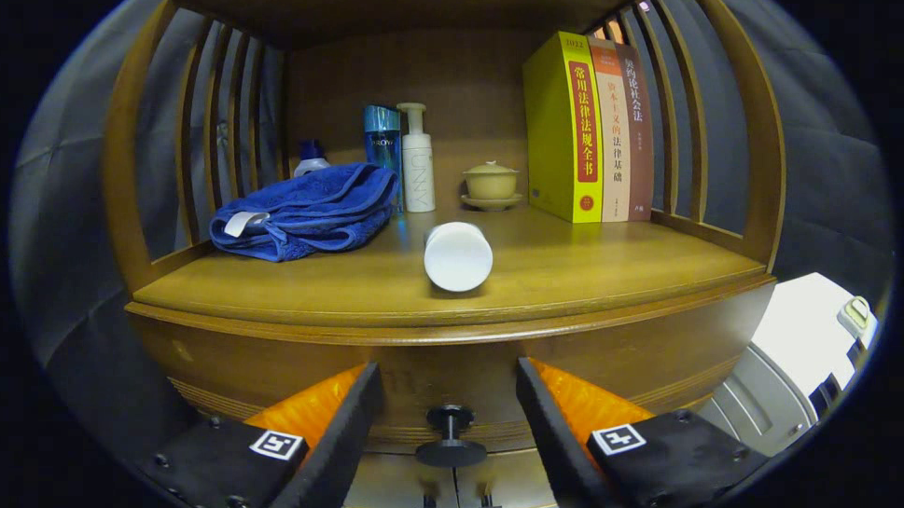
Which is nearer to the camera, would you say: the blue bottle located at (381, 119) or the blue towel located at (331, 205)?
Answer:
the blue towel
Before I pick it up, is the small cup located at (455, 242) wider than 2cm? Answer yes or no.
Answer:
yes
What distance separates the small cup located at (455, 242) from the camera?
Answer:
16.4cm
